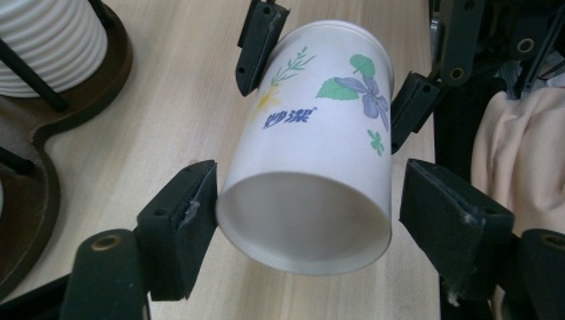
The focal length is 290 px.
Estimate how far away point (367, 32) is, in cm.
12.3
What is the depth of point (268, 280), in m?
0.15
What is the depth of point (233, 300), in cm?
14.6
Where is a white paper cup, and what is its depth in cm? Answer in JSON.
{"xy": [303, 210], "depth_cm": 8.6}
